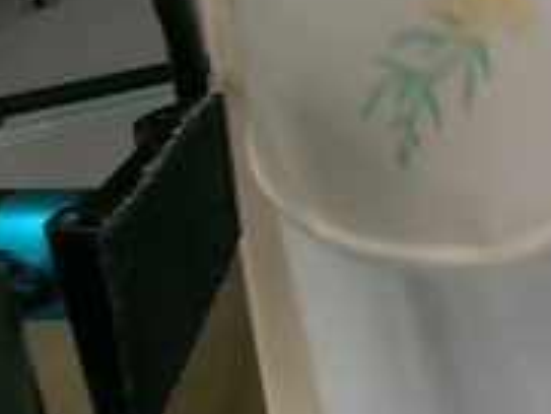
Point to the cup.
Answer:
(427, 65)

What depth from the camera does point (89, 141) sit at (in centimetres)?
146.6

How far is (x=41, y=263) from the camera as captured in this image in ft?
0.286

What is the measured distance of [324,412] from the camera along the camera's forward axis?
8.17 inches

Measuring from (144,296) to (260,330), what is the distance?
15.6 centimetres

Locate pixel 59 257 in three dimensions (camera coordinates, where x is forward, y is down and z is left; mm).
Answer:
(77, 5, 22)

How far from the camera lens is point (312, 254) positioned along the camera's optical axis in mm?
252

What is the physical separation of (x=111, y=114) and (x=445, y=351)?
4.548 feet

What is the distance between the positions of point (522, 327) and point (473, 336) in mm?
16

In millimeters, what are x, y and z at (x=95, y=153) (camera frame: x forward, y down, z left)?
(1427, -110, 348)

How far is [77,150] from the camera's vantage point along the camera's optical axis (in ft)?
4.765

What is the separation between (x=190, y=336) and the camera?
0.096 meters

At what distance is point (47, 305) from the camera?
8.6cm

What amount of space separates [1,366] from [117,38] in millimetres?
1807

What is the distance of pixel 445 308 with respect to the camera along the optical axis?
0.219 m
